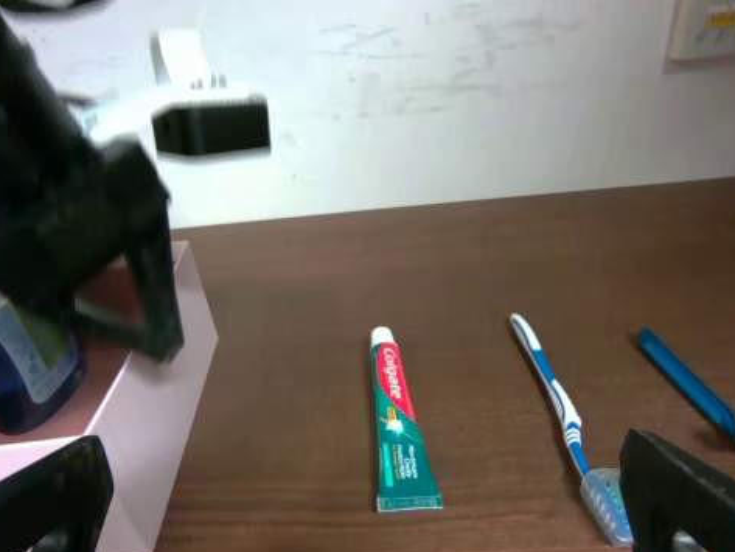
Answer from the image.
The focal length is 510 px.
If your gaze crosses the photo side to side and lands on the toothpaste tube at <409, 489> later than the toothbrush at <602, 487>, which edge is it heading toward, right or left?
left
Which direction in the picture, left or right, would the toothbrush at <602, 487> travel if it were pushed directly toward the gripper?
left
